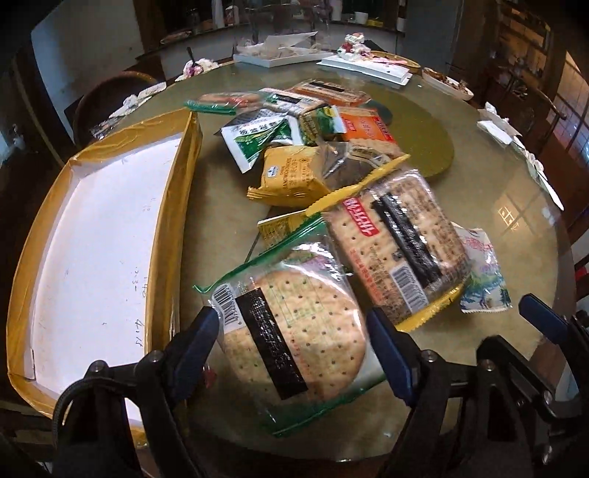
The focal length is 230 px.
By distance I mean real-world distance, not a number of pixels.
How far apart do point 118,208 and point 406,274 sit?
26.2cm

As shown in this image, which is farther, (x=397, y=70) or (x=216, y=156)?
(x=397, y=70)

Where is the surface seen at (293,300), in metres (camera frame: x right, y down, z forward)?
(0.001, 0.026, 0.110)

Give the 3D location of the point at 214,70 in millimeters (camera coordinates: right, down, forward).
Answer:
(-229, -530, 488)

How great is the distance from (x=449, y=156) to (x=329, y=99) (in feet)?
0.626

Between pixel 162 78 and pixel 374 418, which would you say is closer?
pixel 374 418

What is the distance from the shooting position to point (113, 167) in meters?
0.222

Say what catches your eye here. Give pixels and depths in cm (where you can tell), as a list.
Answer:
- wooden chair (110,96)
- box (92,250)
- round cracker pack (295,331): 10.6 cm

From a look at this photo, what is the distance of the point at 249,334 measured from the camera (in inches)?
4.20

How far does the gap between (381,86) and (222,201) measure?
43.2 cm

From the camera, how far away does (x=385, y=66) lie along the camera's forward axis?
1.351 ft

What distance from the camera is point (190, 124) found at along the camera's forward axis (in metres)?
0.190

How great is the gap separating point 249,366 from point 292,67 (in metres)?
0.613

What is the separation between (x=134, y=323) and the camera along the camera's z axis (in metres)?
0.127

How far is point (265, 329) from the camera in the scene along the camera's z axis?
10.6 centimetres

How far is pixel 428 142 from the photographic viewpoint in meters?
0.257

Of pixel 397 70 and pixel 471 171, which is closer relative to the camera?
pixel 471 171

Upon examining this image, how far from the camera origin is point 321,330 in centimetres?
10.6
